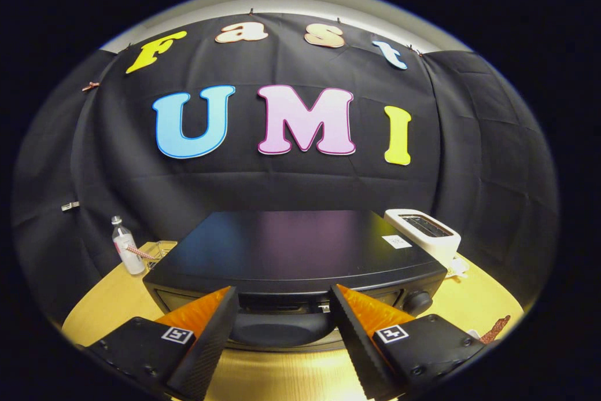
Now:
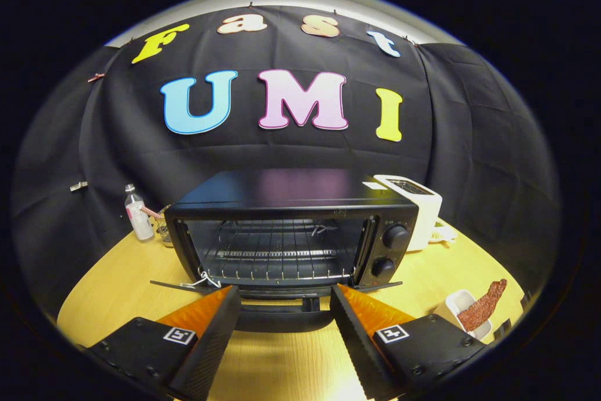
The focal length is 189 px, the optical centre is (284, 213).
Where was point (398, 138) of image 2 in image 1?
[407, 161]
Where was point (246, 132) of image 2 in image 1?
[244, 158]
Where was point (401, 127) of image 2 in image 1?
[410, 149]
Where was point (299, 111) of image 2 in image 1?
[303, 134]
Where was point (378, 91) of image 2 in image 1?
[387, 109]
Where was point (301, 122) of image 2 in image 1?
[304, 146]
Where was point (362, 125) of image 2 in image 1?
[370, 149]
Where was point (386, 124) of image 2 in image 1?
[395, 146]
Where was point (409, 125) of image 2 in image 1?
[417, 145]
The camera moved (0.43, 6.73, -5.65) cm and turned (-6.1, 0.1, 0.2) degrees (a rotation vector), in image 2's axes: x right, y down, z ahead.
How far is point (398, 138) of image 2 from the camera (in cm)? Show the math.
In image 1: (407, 161)
Lens distortion: too large to triangulate
Depth ≈ 72.6 cm
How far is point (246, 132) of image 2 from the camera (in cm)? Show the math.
In image 1: (244, 158)
Lens distortion: too large to triangulate
Depth ≈ 64.6 cm
